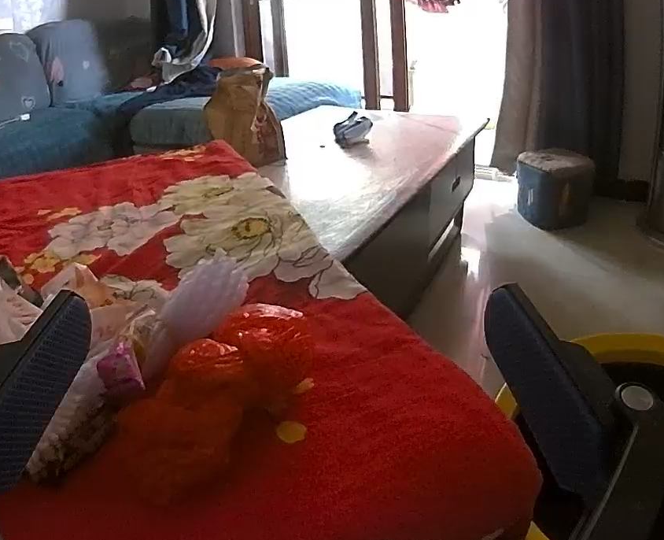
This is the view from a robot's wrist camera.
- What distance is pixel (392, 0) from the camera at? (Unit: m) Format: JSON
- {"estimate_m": 2.27}
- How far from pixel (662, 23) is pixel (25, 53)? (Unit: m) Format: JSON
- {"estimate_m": 3.23}
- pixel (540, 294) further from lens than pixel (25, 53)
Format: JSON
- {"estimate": false}
